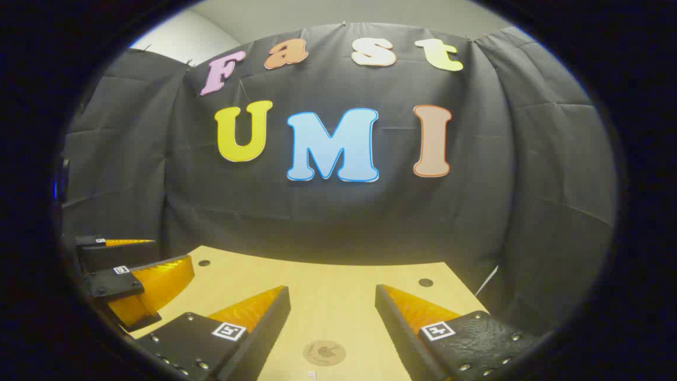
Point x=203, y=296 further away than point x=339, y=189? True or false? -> False
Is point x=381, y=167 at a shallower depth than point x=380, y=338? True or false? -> False
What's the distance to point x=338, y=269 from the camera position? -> The camera is 60.2 cm from point x=338, y=269.
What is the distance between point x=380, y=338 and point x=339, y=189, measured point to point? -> Around 53.8 cm.
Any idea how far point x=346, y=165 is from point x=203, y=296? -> Somewhere around 65.4 cm.
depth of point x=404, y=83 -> It's roughly 55.3 cm from the lens.
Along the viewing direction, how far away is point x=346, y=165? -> 64.1 cm, roughly.
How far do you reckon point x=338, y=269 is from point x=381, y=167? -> Approximately 42.8 cm.
